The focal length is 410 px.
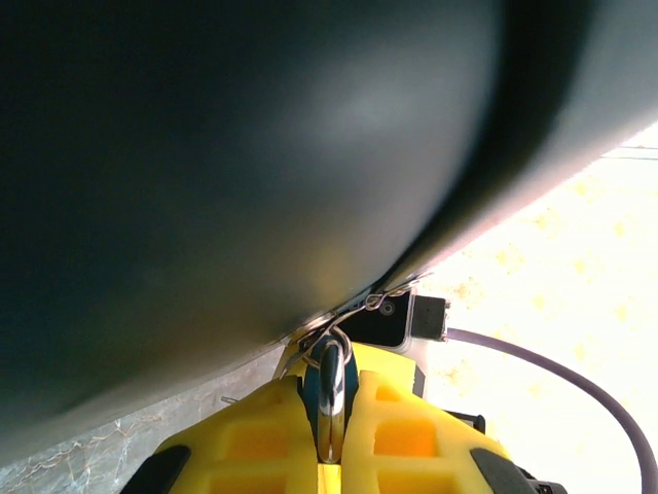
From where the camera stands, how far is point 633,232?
66.9cm

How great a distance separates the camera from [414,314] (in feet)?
0.717

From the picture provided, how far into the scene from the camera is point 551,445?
60.0cm

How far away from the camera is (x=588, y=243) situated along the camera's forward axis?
67.9cm

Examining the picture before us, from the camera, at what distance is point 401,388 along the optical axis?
0.274ft

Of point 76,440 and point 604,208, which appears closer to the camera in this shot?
point 76,440

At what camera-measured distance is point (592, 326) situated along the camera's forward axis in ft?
2.096

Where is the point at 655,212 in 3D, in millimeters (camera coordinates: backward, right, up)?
(-671, 555, 59)

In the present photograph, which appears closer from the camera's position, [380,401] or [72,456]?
[380,401]

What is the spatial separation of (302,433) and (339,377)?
0.039ft

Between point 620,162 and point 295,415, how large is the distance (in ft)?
2.702

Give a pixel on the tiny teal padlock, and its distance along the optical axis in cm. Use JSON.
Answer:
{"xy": [311, 383], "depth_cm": 8.3}

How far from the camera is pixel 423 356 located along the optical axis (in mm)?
216

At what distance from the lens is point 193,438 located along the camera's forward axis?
0.064m

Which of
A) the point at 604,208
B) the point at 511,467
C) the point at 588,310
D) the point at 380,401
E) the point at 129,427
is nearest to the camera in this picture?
the point at 511,467

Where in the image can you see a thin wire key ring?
[348, 345]

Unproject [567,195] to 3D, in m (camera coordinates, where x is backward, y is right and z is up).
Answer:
(-0.711, 0.431, 0.094)

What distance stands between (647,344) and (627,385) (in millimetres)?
72
